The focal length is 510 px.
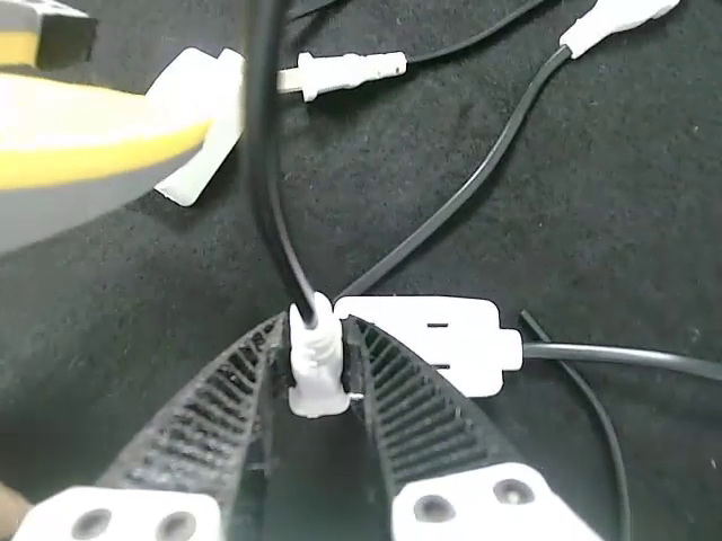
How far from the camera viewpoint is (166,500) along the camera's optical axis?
0.245ft

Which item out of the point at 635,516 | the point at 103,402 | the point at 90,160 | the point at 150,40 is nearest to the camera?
the point at 90,160

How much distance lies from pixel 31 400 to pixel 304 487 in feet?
0.315

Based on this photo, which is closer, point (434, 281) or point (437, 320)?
point (437, 320)

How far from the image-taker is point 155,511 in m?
0.073

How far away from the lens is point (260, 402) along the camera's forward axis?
0.098 metres

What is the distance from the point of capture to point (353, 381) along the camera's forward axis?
0.394ft

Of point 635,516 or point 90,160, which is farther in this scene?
point 635,516

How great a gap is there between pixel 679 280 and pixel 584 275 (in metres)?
0.029

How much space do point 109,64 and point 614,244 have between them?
19.8cm

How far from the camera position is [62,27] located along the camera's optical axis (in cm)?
12.5

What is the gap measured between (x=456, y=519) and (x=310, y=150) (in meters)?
0.140

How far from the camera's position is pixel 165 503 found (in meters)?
0.074

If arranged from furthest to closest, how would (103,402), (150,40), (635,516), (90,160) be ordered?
(150,40) > (103,402) > (635,516) > (90,160)

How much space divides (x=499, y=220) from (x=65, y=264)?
15.2cm

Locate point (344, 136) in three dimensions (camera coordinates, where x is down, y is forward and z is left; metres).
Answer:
(-0.046, 0.185, 0.004)

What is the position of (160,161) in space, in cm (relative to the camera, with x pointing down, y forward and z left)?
(-2.0, 10.2, 3.8)

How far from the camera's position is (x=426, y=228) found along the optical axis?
0.566 feet

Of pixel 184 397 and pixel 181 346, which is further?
pixel 181 346

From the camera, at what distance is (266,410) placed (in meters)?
0.099

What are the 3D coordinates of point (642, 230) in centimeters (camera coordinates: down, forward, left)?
(-1.1, 16.7, -9.4)

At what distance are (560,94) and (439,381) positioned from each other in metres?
0.128

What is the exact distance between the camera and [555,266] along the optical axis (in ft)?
0.548
